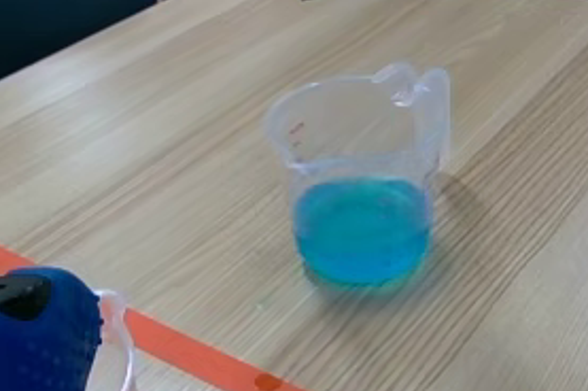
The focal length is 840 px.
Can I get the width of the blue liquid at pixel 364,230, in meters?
0.071 m

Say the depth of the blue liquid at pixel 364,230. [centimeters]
42.9 cm

